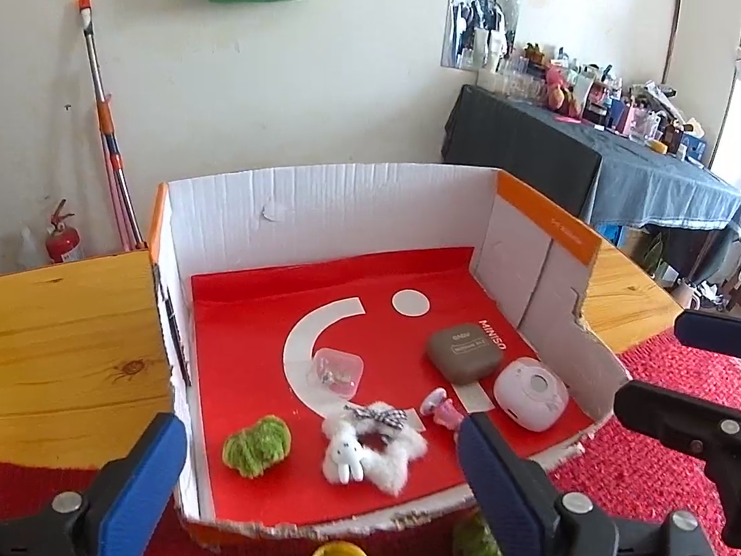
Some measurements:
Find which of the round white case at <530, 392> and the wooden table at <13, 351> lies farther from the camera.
wooden table
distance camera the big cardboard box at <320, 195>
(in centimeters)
30.2
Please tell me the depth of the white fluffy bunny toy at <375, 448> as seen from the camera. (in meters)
0.216
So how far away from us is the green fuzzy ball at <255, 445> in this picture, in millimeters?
204
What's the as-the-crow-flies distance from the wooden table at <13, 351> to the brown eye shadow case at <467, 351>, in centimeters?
35.5
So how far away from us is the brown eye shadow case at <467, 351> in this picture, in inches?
10.6
